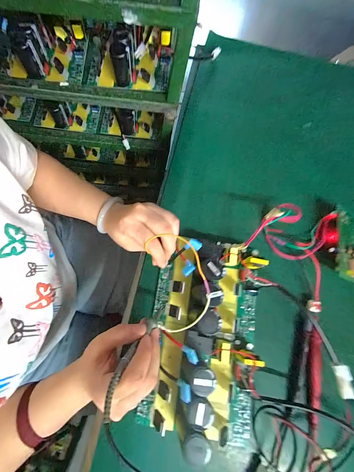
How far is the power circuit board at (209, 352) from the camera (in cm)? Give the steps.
Endpoints: (221, 243), (191, 465)
Physical size ≈ 28.3 cm
Size in pixels = √((221 - 191)² + (465 - 243)²) = 224 px
Focal length ≈ 210 px
Depth = focal length · physical size / size in pixels = 210 · 28.3 / 224 = 26.5 cm
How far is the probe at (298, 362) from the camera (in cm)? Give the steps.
Endpoints: (304, 313), (293, 402)
Physical size ≈ 11.6 cm
Size in pixels = √((304 - 293)² + (402 - 313)²) = 90 px
Depth = focal length · physical size / size in pixels = 210 · 11.6 / 90 = 27.1 cm
